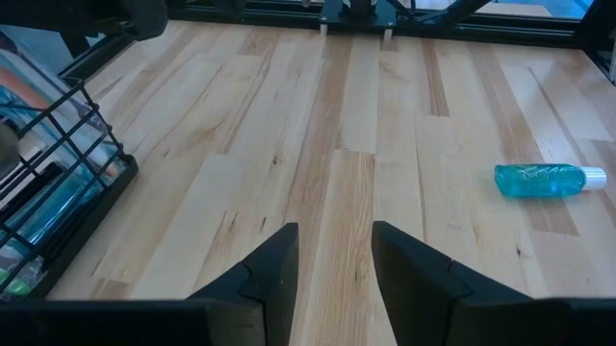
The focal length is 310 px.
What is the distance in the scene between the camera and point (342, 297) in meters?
0.231

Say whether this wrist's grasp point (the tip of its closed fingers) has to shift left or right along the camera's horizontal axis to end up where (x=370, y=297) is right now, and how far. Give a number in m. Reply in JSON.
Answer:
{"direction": "right", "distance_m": 0.035}

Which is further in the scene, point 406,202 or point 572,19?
point 572,19

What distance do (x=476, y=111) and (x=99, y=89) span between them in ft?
1.615

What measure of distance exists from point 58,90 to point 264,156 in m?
0.178

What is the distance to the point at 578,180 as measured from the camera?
282 millimetres

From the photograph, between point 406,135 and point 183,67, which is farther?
point 183,67

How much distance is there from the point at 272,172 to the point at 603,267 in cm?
29.1

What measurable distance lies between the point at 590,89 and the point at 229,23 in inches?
22.24

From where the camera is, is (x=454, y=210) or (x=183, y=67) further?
(x=183, y=67)

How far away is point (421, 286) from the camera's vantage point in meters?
0.071

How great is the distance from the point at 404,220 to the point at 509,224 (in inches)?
3.66

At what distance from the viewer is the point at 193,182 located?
308 mm

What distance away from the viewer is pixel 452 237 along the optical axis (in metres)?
0.265

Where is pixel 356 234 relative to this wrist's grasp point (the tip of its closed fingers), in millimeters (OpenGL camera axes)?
(30, -31, -159)

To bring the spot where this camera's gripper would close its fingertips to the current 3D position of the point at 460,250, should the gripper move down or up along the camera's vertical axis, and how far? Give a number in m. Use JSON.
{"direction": "down", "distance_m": 0.043}

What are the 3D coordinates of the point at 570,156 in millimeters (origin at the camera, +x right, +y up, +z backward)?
(279, 21, -330)

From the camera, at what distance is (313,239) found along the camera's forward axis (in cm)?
26.4

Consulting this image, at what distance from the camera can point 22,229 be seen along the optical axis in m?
0.229

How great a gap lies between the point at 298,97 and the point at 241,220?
195 mm

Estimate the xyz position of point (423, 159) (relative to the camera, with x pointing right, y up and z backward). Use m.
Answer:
(0.120, 0.018, -0.329)

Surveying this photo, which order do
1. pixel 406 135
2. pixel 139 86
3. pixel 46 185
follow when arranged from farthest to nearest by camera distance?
pixel 139 86 → pixel 406 135 → pixel 46 185

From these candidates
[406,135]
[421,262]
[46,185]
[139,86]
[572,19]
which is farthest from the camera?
[572,19]

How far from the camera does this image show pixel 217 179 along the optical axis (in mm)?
310

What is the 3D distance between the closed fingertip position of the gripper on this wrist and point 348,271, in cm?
14.9

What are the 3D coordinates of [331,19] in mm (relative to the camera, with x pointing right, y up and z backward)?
(36, 259, -513)

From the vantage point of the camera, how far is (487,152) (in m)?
0.335
